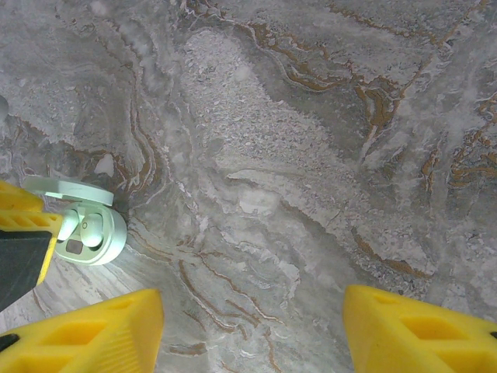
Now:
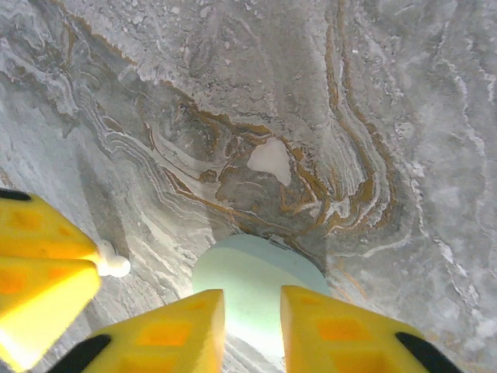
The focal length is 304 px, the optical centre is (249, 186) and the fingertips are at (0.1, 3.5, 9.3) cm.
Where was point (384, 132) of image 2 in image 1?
[152, 136]
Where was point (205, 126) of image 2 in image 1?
[76, 157]
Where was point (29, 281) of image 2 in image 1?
out of view
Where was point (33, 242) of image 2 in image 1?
out of view
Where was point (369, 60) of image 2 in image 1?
[146, 109]
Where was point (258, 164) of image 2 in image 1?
[99, 169]
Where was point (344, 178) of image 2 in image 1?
[136, 163]
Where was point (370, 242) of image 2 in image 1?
[149, 194]
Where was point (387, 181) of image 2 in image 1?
[154, 159]
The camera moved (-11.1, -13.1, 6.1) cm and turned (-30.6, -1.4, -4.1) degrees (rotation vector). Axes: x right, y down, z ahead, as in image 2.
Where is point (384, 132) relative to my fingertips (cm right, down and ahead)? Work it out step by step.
Same point in image 1: (152, 136)
Lens distortion: small
Corrected for the turn = (152, 136) rotated by (30.6, 1.4, 4.1) degrees = (145, -77)
Shift in x = 145 - 384 = -239 px
Pixels from centre = 145 - 249 = -104 px
Depth = (focal length × move right - pixels from centre × move ahead) / shift = (304 × (-11.1) - (-104) × 6.1) / (-239) = (-3374.4 - (-634.4)) / (-239) = -2740 / (-239) = 11.5 cm
Right of the camera = (x - centre x) × depth / focal length = (384 - 249) × 11.5 / 304 = 5.1 cm
Down from the camera = (y - centre y) × depth / focal length = (132 - 186) × 11.5 / 304 = -2.0 cm
Offset = (right, down, depth) - fingertips = (5.1, -2.0, 11.5) - (0.1, 3.5, 9.3) = (5.0, -5.5, 2.2) cm
Between the fingers? no
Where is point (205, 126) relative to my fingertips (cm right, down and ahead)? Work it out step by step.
Same point in image 1: (76, 157)
Lens distortion: small
Corrected for the turn = (76, 157) rotated by (30.6, 1.4, 4.1) degrees = (55, -50)
Shift in y = -50 - 126 = -176 px
Pixels from centre = -50 - 186 = -236 px
Depth = (focal length × move down - pixels from centre × move ahead) / shift = (304 × (-13.1) - (-236) × 6.1) / (-176) = (-3982.4 - (-1439.6)) / (-176) = -2542.8 / (-176) = 14.4 cm
Right of the camera = (x - centre x) × depth / focal length = (205 - 249) × 14.4 / 304 = -2.1 cm
Down from the camera = (y - centre y) × depth / focal length = (126 - 186) × 14.4 / 304 = -2.8 cm
Offset = (right, down, depth) - fingertips = (-2.1, -2.8, 14.4) - (0.1, 3.5, 9.3) = (-2.2, -6.3, 5.1) cm
Between the fingers? no
